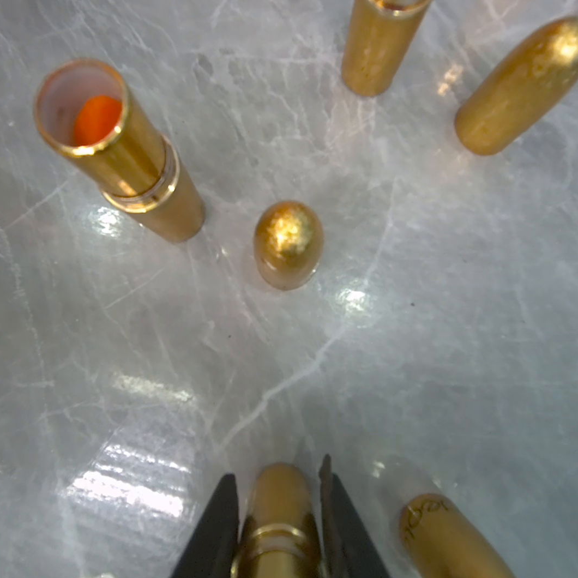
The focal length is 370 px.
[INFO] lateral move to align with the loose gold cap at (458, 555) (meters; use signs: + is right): 0.042
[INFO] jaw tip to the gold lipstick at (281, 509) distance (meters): 0.010
